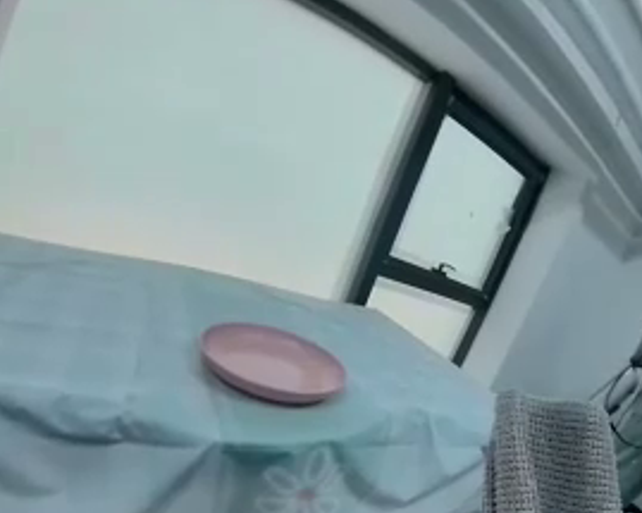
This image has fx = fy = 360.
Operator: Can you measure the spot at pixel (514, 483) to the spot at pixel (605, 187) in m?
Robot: My estimate is 2.38 m.
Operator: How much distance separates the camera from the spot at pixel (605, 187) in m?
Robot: The depth is 1.79 m.
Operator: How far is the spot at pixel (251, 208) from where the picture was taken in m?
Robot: Looks like 1.46 m.
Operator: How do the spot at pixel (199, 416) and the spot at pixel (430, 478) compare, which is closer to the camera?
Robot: The spot at pixel (199, 416), by the look of it.
